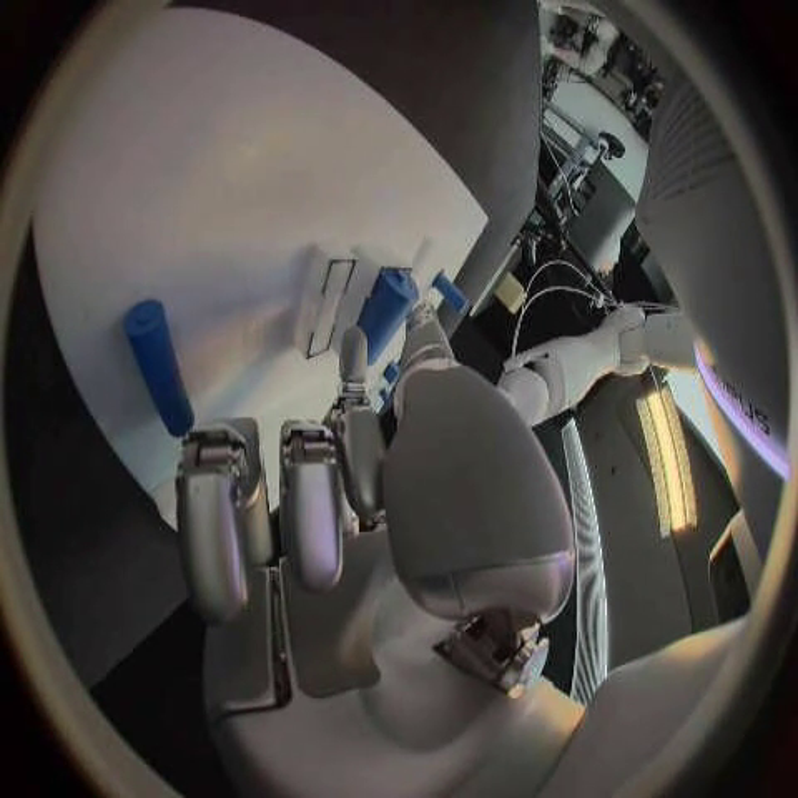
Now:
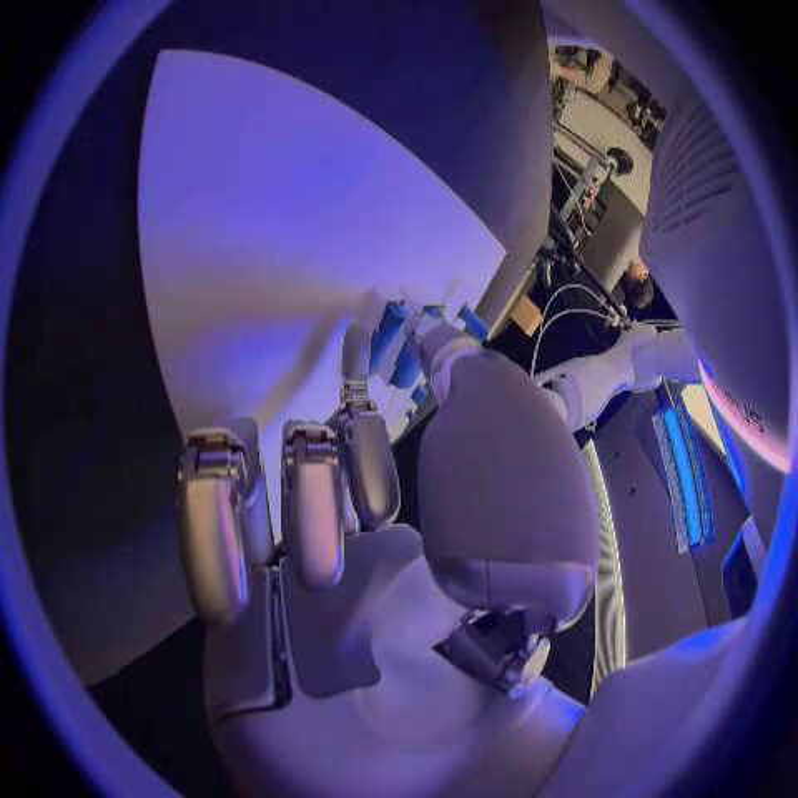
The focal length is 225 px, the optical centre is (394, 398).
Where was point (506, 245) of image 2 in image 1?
[489, 213]
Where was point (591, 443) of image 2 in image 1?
[572, 423]
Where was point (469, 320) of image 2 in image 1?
[446, 289]
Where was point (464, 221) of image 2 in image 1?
[438, 175]
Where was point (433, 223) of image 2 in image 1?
[397, 172]
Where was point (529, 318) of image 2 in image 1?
[513, 295]
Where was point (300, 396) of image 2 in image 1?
[243, 378]
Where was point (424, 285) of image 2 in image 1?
[391, 246]
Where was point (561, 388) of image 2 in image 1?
[543, 369]
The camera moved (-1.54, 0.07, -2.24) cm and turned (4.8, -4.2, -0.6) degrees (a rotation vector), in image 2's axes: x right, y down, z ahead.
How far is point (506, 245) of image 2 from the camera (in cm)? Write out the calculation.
Same point in image 1: (489, 213)
Lens distortion: too large to triangulate
Estimated depth ≈ 28.4 cm
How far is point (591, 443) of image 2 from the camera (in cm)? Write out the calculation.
Same point in image 1: (572, 423)
Lens distortion: too large to triangulate
Estimated depth ≈ 215.1 cm
